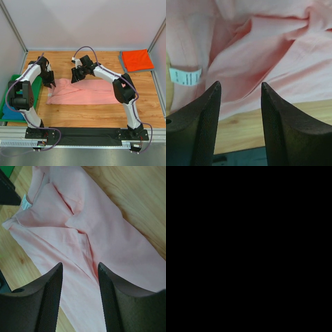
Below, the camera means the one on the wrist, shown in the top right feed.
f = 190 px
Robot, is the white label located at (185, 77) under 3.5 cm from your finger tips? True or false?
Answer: false
